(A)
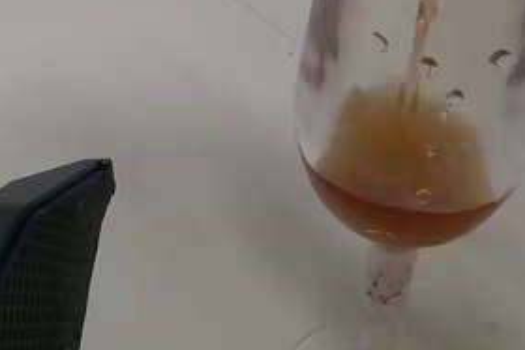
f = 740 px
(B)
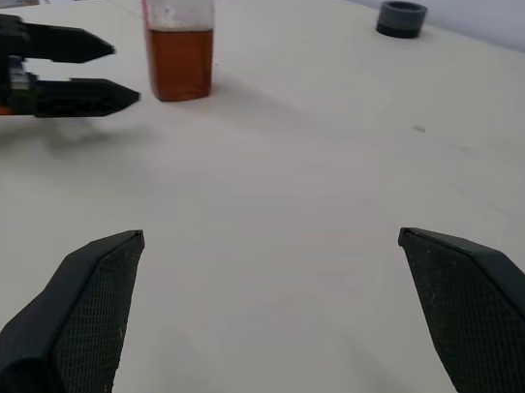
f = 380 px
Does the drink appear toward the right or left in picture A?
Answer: Right
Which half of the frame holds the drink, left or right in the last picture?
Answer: Left
